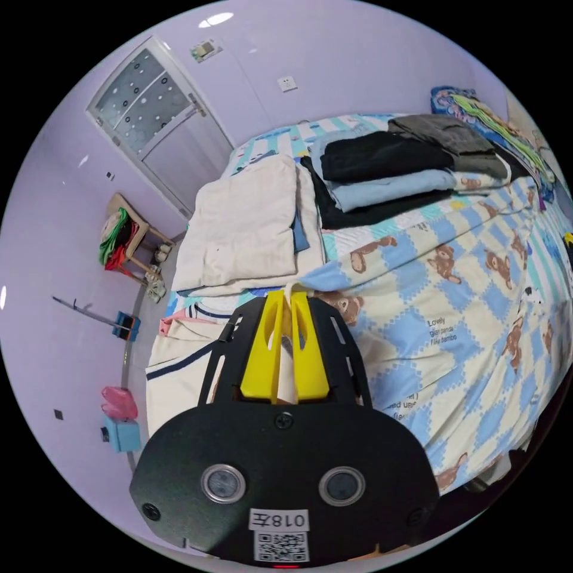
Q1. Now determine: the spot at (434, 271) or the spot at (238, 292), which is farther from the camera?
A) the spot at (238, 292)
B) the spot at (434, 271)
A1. A

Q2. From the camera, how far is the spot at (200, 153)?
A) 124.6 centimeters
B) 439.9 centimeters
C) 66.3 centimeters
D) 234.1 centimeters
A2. A

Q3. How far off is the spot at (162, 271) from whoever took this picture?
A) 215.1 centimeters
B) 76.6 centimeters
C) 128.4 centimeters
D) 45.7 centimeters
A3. A

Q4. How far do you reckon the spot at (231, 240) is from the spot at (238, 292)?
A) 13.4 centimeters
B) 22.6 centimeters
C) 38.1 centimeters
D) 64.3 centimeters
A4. A

